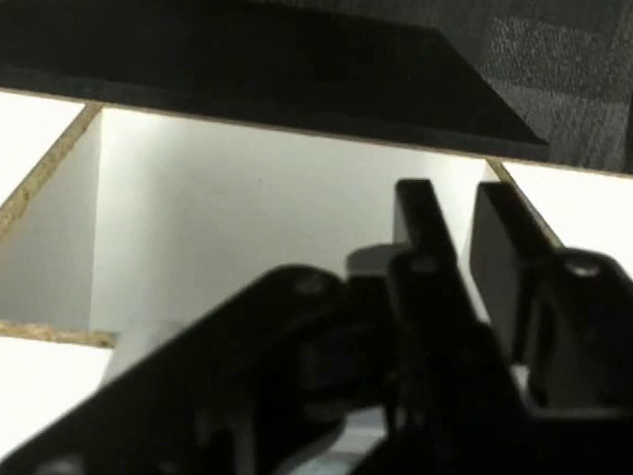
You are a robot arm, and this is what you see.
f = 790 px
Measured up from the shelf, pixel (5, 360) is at 0 millimeters.
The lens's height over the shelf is 253 millimeters.
